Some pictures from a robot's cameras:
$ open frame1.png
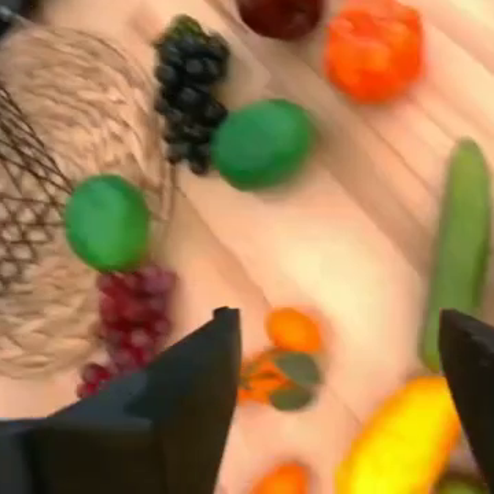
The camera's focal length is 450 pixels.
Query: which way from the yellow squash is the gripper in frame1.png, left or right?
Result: Left
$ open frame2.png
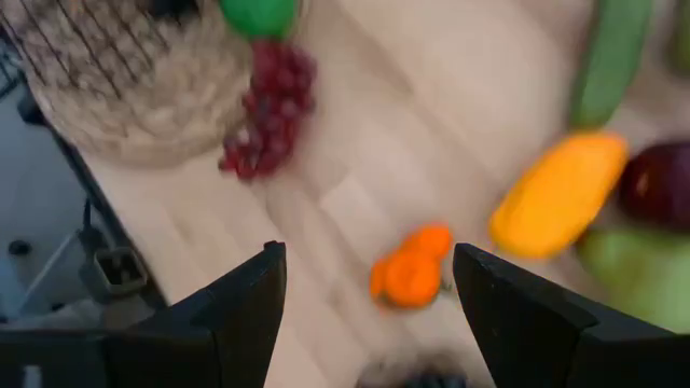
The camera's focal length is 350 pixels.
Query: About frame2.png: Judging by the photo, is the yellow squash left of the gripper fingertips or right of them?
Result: Right
